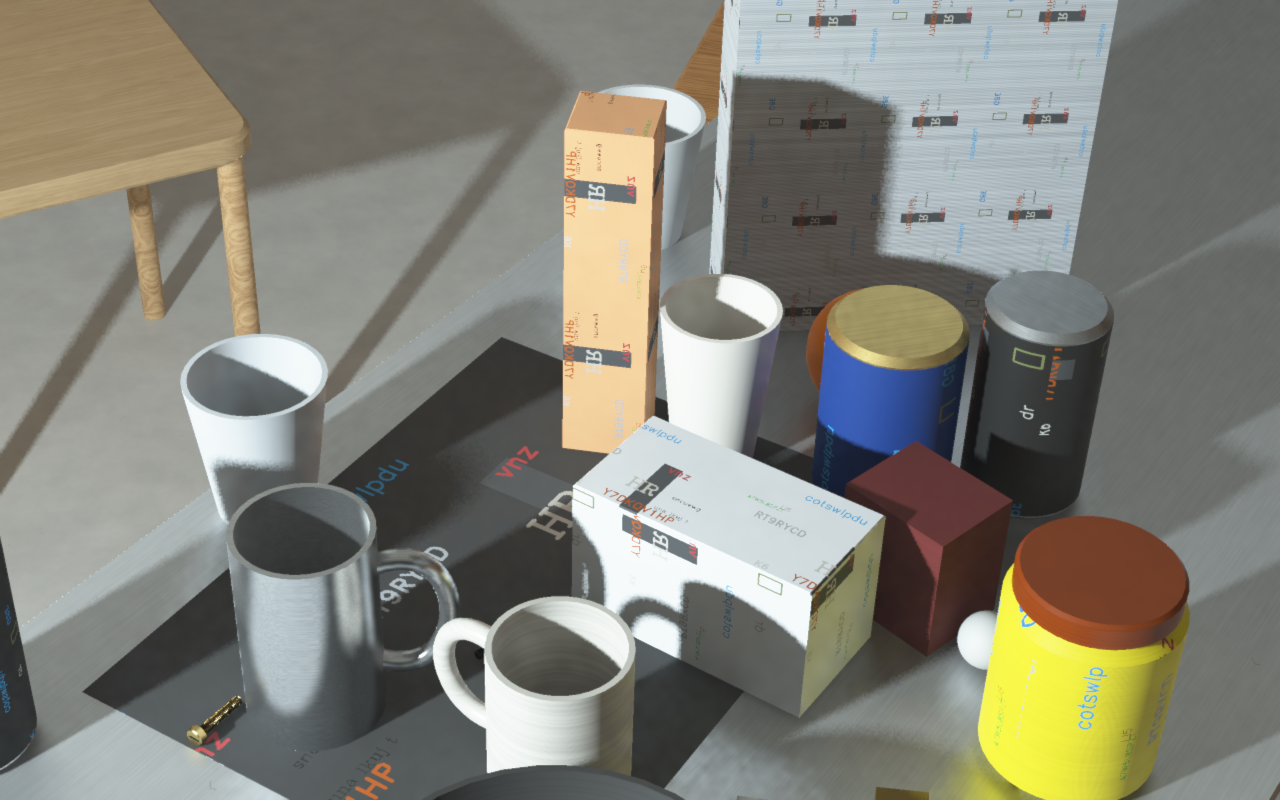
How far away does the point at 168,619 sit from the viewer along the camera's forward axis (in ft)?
3.47

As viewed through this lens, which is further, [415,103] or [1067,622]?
[415,103]

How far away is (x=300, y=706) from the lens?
971mm

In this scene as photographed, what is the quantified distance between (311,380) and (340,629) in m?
0.20

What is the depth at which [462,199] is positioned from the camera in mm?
2931

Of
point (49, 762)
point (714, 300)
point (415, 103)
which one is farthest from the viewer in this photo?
point (415, 103)

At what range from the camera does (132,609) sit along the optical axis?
106.3 cm

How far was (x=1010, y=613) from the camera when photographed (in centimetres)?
93.9

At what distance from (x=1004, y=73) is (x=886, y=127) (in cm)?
7.2

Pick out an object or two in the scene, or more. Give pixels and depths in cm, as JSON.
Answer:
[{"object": "can", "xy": [1037, 389], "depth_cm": 108.2}, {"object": "mug", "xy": [550, 665], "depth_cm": 97.1}]

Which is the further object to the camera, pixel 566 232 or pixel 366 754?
pixel 566 232

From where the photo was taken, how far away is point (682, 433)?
3.474 feet

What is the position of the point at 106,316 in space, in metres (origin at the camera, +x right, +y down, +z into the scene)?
(-0.678, -0.106, 2.682)

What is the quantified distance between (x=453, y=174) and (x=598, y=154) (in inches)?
76.75

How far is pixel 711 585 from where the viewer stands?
100.2cm

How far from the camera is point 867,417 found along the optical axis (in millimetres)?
1087

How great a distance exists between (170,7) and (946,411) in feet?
8.31

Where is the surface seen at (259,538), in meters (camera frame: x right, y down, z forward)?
(-0.176, 0.064, 0.979)
